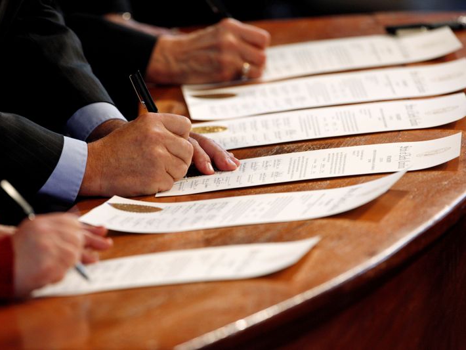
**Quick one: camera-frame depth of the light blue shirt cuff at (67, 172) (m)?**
around 1.119 m

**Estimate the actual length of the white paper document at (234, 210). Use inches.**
around 13.2 in

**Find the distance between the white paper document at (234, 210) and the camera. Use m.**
around 1.042 m

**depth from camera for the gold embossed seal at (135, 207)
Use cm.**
around 107.3 cm

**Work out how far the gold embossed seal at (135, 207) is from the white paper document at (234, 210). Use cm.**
around 10.8 cm

